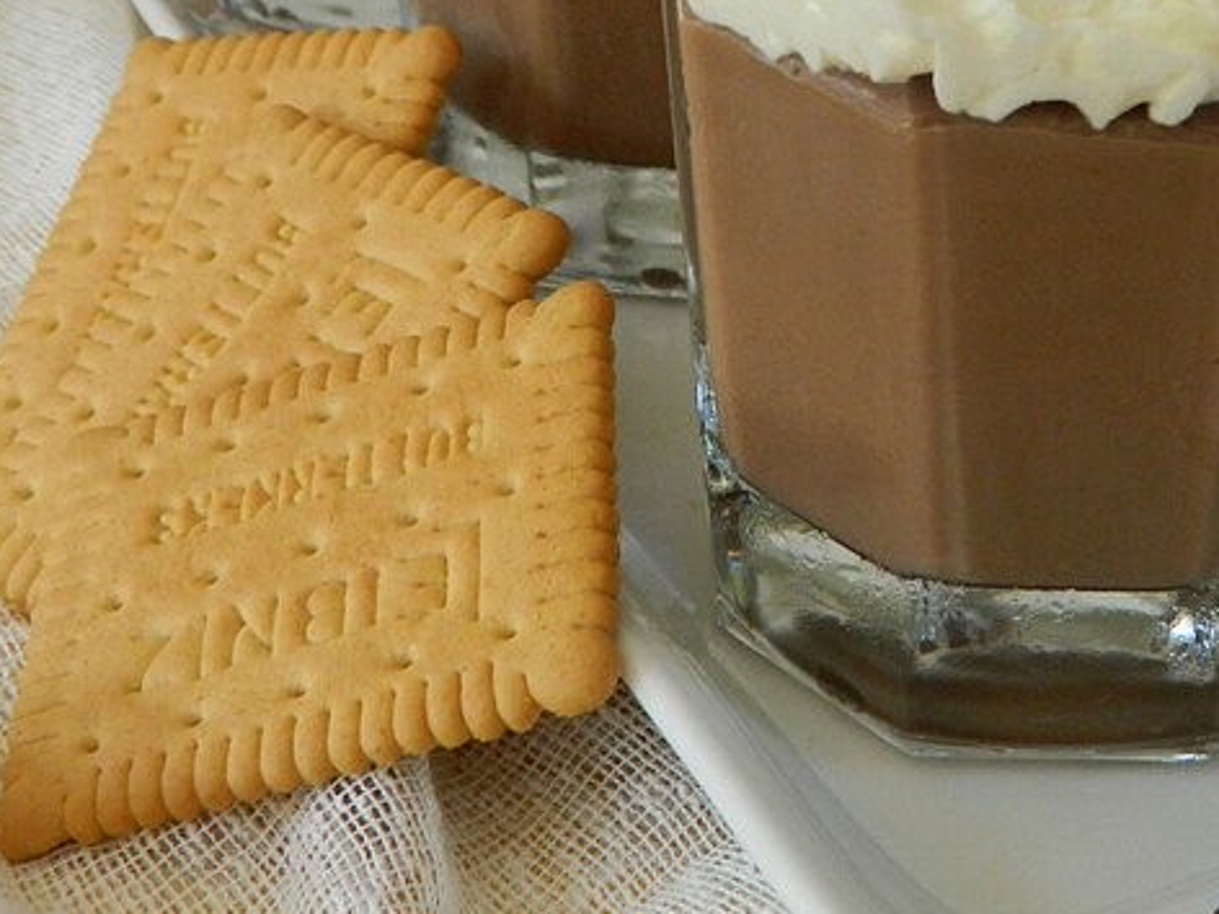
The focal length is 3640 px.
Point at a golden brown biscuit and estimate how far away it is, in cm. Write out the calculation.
Pixel: (321, 574)
Endpoints: (6, 755), (610, 419)
Span in the image = √((610 − 6)² + (755 − 419)²) = 691 px
Actual span ≈ 6.7 cm
Depth = focal length × actual span / span in the image = 3640 × 6.7 / 691 = 35.3 cm
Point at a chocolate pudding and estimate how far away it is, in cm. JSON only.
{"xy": [1065, 313], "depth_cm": 32.2}
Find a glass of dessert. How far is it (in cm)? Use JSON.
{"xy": [1070, 132], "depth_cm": 31.1}
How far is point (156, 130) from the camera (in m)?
0.43
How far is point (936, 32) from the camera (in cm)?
30.7
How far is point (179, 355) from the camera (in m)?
0.39
